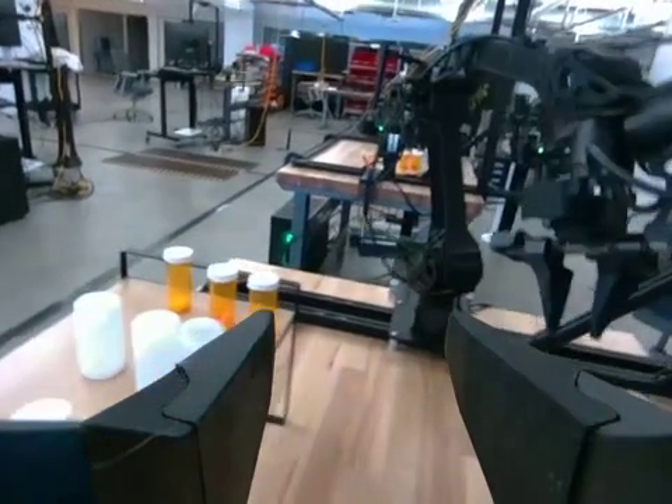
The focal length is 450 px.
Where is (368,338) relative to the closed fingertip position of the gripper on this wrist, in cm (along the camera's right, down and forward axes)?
(4.3, 11.6, 60.5)

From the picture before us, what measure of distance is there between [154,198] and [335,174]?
2.535m

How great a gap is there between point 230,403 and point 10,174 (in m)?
3.581

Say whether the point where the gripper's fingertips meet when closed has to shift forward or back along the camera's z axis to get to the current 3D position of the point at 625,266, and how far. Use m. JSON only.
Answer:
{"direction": "forward", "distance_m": 0.329}

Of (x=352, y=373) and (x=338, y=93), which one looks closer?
(x=352, y=373)

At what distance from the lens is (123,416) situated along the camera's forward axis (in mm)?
59

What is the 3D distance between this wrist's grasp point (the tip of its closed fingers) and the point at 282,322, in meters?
0.351

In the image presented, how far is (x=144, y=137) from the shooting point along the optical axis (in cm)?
557.5

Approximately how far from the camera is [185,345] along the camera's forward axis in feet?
1.050

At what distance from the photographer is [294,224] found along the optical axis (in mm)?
1866

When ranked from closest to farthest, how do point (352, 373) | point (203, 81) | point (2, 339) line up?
point (352, 373) → point (2, 339) → point (203, 81)

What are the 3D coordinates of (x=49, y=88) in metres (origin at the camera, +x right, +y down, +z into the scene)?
(-2.519, -1.435, 3.915)

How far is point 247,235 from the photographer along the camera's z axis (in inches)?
128.02

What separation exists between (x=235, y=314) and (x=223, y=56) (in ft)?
18.162

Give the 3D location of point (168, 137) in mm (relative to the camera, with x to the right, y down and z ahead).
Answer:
(-2065, -1407, 5553)

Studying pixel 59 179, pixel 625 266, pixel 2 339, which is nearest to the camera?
pixel 625 266

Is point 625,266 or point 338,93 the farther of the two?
point 338,93

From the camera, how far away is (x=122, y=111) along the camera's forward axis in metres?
5.798

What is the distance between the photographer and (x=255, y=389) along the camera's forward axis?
8.4 cm

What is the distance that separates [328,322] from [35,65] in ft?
13.698

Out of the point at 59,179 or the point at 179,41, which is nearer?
the point at 59,179

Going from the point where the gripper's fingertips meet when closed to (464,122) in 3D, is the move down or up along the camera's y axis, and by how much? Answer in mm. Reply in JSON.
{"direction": "up", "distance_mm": 206}

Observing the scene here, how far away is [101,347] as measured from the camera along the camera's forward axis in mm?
338

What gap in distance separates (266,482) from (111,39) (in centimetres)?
599.9

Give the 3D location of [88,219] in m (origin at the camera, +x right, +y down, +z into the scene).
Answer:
(-1.781, -0.237, 3.220)

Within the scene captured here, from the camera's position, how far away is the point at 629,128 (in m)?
0.460

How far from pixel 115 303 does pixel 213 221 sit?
10.430 feet
